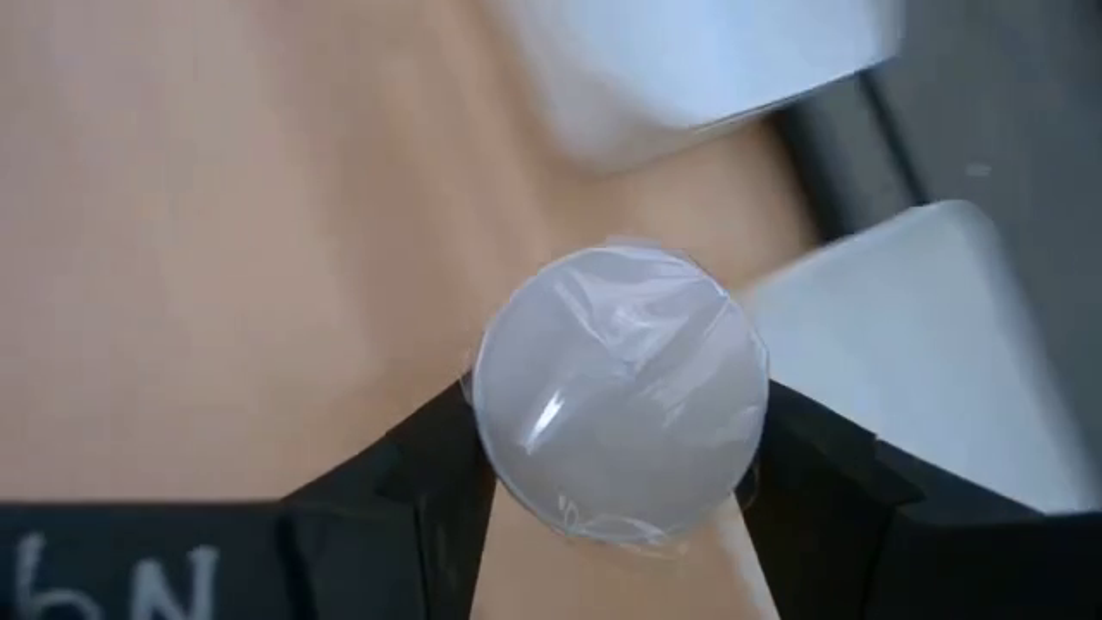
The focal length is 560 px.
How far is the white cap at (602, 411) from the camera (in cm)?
8.5
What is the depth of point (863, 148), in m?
0.354
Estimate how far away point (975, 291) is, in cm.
24.8
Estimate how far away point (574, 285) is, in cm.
8.9
